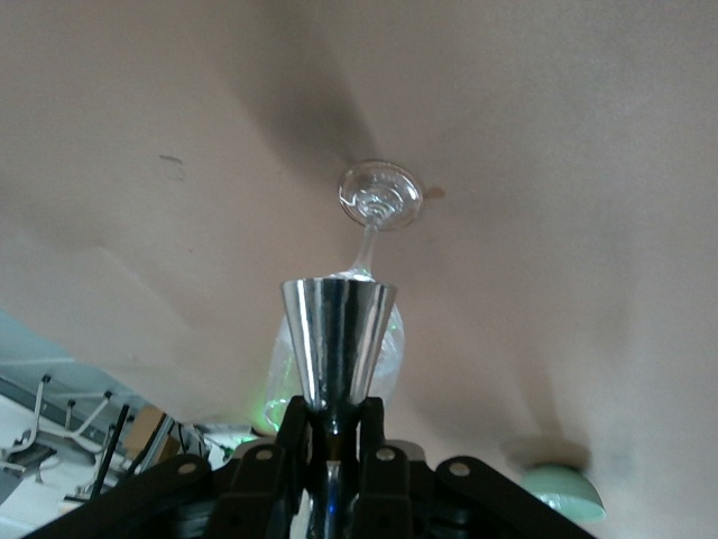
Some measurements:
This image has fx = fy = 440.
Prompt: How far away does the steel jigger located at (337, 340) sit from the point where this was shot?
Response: Roughly 5.3 inches

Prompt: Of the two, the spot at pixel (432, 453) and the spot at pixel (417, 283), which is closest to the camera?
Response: The spot at pixel (417, 283)

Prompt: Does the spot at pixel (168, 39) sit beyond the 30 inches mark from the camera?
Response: No

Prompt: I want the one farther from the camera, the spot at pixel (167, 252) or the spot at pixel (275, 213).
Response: The spot at pixel (167, 252)

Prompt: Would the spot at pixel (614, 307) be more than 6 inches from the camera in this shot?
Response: Yes

